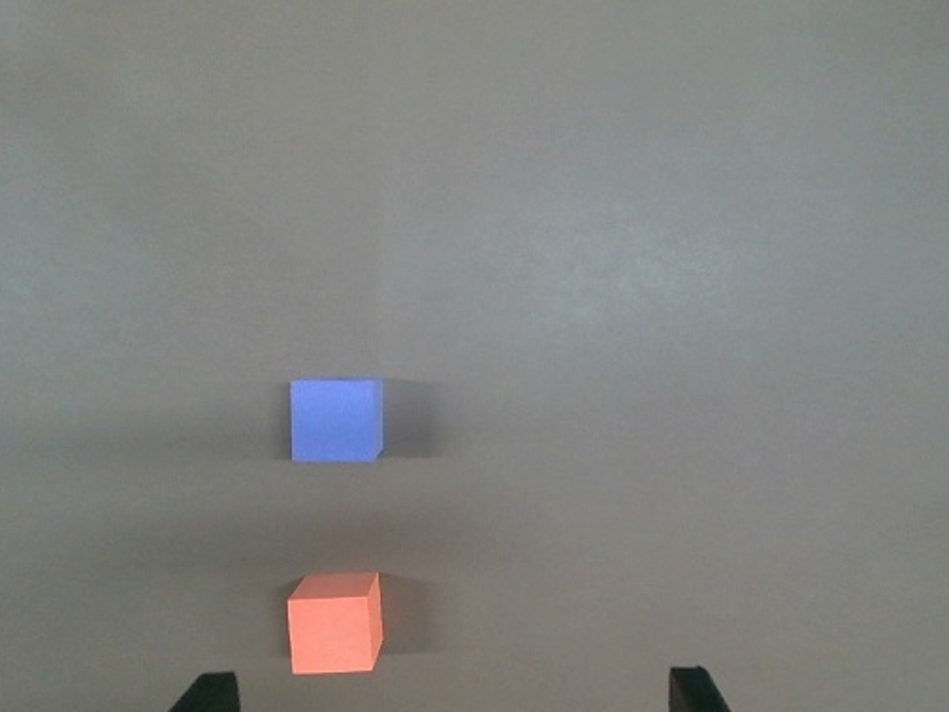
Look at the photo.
1. Please give the horizontal and the vertical move that line up the jaws with the blue block. Reply in plain English.
Move the gripper 10.9 cm left and 2.0 cm up.
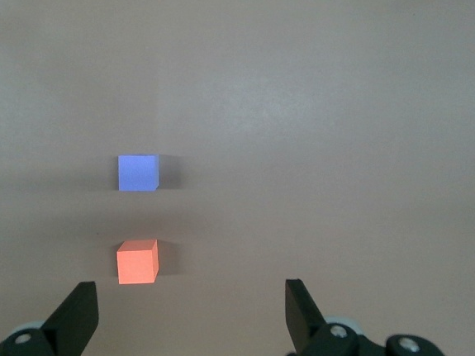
2. Please give the horizontal and the vertical move that line up the jaws with the blue block. Reply in plain English.
Move the gripper 10.9 cm left and 1.8 cm up.
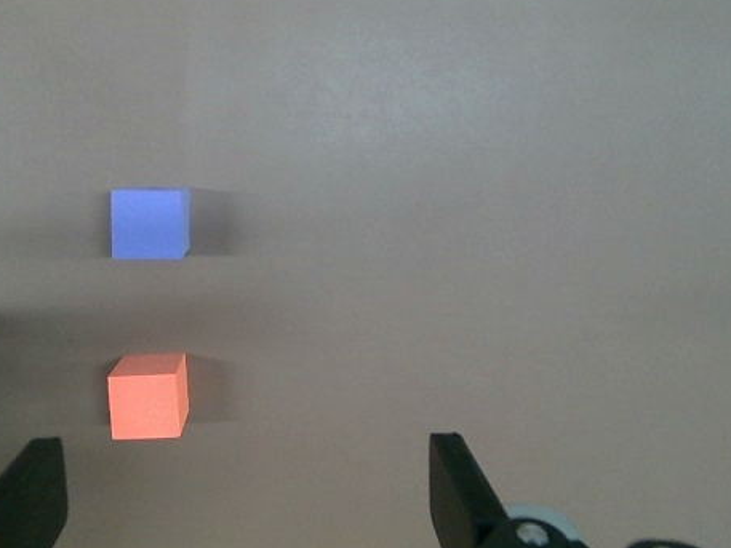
3. Please give the horizontal and the vertical move that line up the jaws with the blue block at 147,218. Reply in plain English.
Move the gripper 10.6 cm left and 2.0 cm up.
